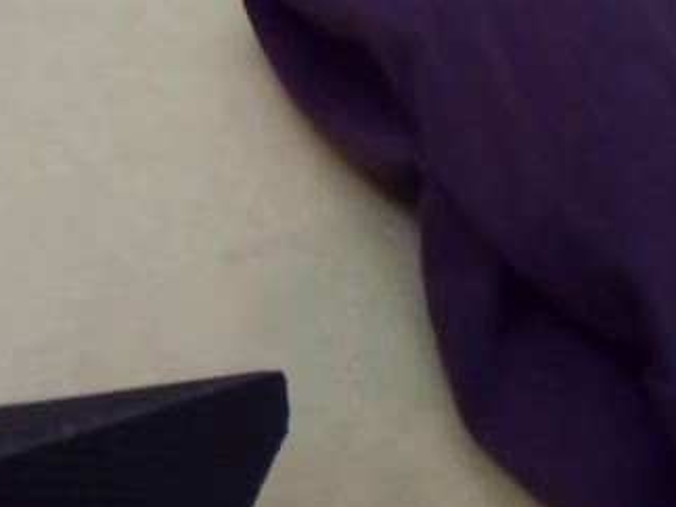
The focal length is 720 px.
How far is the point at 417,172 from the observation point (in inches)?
6.33

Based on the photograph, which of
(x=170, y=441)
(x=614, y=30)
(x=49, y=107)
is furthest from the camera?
(x=49, y=107)

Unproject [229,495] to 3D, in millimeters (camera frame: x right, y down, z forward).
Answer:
(-16, 32, 94)

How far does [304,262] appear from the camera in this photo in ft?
0.547

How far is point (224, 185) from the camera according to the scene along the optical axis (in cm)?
17.0

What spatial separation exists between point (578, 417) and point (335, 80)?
0.316 feet

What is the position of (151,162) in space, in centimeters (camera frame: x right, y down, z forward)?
(-4.5, -2.1, 16.8)

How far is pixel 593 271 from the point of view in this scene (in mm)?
135

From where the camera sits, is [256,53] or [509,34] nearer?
[509,34]

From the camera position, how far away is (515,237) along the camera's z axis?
0.471ft

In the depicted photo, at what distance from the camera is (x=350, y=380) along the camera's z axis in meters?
0.158

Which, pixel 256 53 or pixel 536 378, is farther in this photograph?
pixel 256 53

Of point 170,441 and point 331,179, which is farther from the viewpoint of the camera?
point 331,179

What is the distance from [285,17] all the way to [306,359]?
0.081 metres

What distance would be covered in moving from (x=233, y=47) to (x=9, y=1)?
67 millimetres

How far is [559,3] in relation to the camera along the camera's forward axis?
0.145m

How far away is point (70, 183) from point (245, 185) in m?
0.043

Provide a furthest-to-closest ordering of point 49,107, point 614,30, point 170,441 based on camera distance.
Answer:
point 49,107, point 614,30, point 170,441

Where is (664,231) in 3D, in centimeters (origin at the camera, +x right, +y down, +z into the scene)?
(6.3, -0.4, 13.0)

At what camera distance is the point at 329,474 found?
0.490ft

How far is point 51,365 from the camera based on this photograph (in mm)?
146

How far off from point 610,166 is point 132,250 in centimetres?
10.6

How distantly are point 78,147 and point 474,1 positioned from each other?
98 mm
